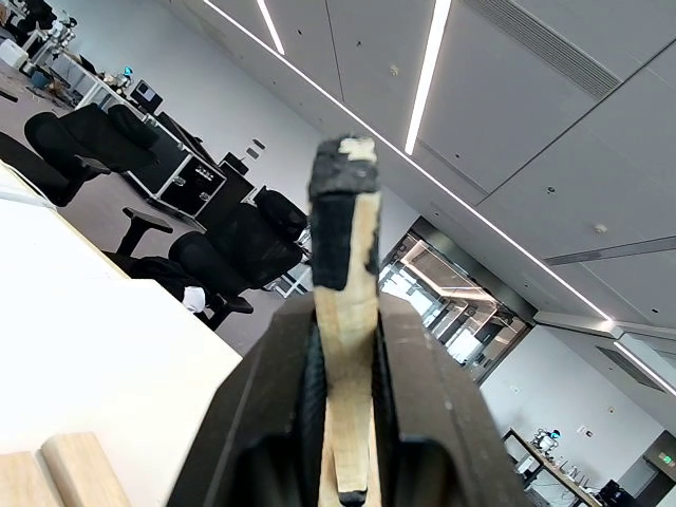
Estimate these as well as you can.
<question>Which is further off, the surface at <160, 423> or the surface at <56, 404>?</question>
<answer>the surface at <160, 423></answer>
<question>depth of the surface at <132, 301>
(in millimeters)</question>
<answer>roughly 581mm</answer>
<question>Find which of the surface at <313, 345> and the surface at <68, 389> lies farther from the camera.</question>
<answer>the surface at <68, 389></answer>
<question>how far is the surface at <160, 423> from the surface at <68, 389> in real life
(in millimeters)</question>
<answer>roughly 108mm</answer>
<question>How far apart, point to point, are the surface at <135, 389> and the surface at <17, 303> (millimeters)?</question>
<answer>roughly 179mm</answer>
<question>What's the z-distance of the surface at <135, 389> from the camera (millimeters)?</question>
<answer>roughly 423mm</answer>
<question>Distance of the surface at <17, 303> from the lens (millimeters)?</question>
<answer>roughly 397mm</answer>
